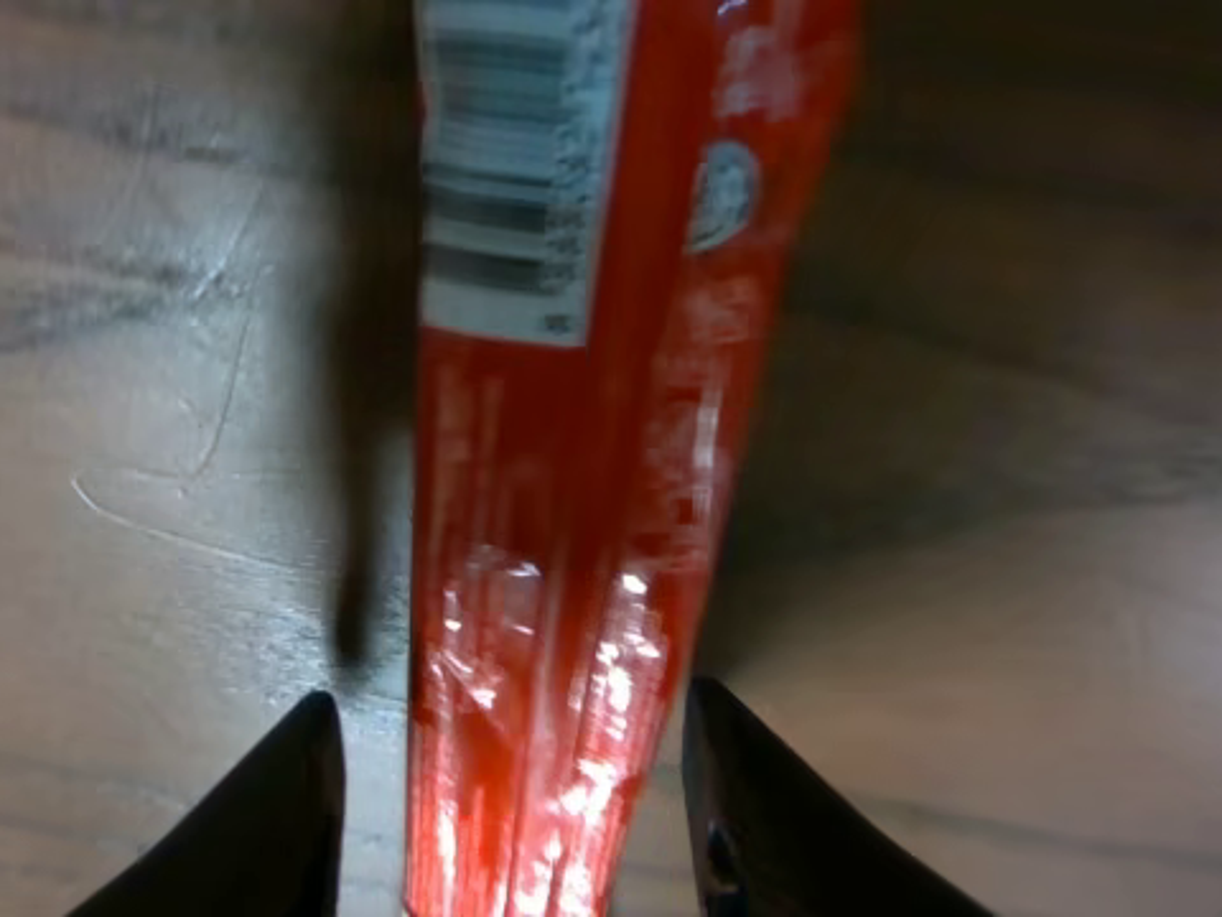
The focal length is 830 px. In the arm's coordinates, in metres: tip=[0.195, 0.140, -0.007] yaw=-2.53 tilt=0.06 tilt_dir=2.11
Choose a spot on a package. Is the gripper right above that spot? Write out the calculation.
Package: at (632, 115)
Spot straight below the gripper: (495, 758)
Gap right in the picture ≈ 0.010 m
Gap up in the picture ≈ 0.069 m
Picture right, in the arm's axes = (cos(yaw), sin(yaw)) = (cos(-2.53), sin(-2.53)) = (-0.819, -0.574)
Picture up, in the arm's axes = (-sin(yaw), cos(yaw)) = (0.574, -0.819)
Move = gap right * picture right + gap up * picture up = 0.010 * (-0.819, -0.574) + 0.069 * (0.574, -0.819) = (0.031, -0.062) m
Target = tip + move = (0.195, 0.140) + (0.031, -0.062) = (0.226, 0.078) m
Length of the move = sqrt(0.031^2 + (-0.062)^2) = 0.069 m
Lined up (within 0.02 m)? 0.069 >= 0.02, so no
